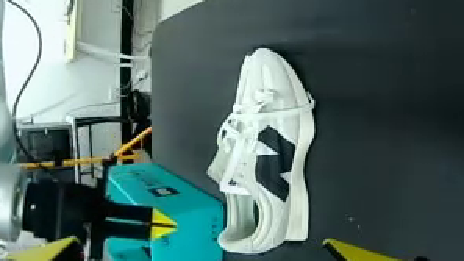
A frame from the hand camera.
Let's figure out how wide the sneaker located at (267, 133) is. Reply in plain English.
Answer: That'd be about 12.2 centimeters.
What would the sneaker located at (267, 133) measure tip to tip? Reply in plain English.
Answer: It measures roughly 27.7 centimeters.
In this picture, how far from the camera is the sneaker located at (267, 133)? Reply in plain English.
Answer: Somewhere near 42.1 centimeters.
